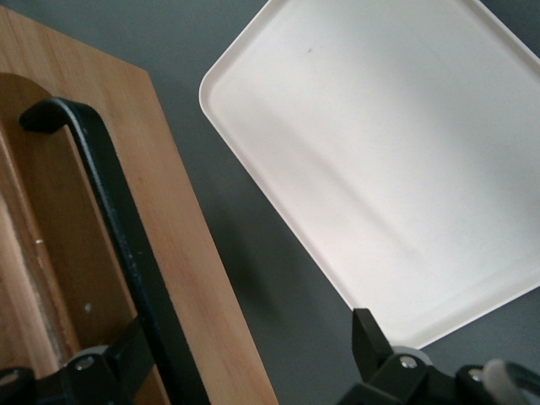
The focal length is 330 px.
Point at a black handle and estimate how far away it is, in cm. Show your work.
Pixel: (110, 219)
Endpoints: (48, 98), (201, 379)
Span in pixels = √((201 − 48)² + (379 − 98)²) = 320 px
Actual span ≈ 12.0 cm
Distance = focal length × actual span ÷ span in pixels = 330 × 12.0 ÷ 320 = 12.4 cm
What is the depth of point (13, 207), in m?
0.118
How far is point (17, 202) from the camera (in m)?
0.120
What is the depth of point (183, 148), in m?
0.421
